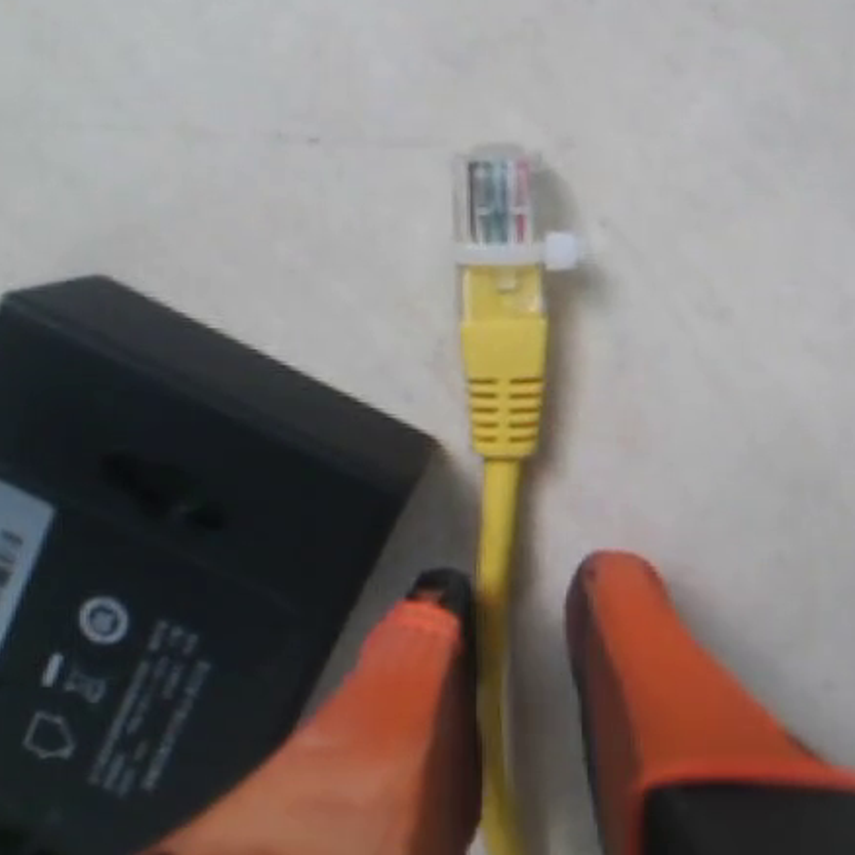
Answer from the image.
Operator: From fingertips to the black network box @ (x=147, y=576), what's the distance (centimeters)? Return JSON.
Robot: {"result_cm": 4.7}
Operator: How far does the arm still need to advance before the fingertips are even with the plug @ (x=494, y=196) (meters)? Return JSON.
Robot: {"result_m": 0.018}
